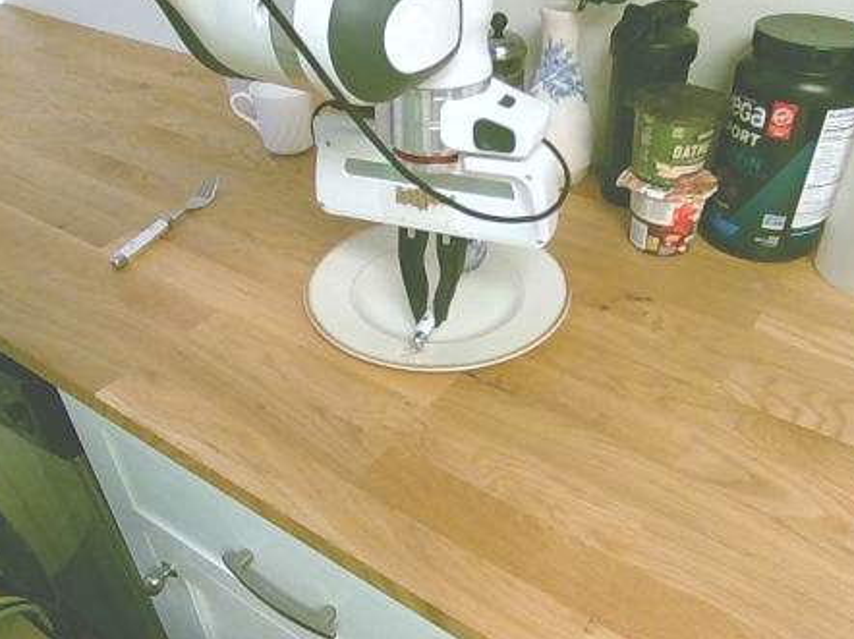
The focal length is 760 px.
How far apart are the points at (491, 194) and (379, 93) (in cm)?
14.9
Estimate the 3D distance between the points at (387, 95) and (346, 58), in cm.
3.8
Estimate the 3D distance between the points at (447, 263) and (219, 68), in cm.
23.1
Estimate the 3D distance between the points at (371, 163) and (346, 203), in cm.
4.5
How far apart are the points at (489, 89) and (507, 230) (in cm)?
10.5
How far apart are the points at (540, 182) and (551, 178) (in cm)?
1.9
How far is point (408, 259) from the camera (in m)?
0.647
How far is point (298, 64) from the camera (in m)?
0.450
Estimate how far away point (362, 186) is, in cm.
61.4
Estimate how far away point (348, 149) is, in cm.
60.0
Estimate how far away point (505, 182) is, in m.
0.572
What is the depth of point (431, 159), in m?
0.566
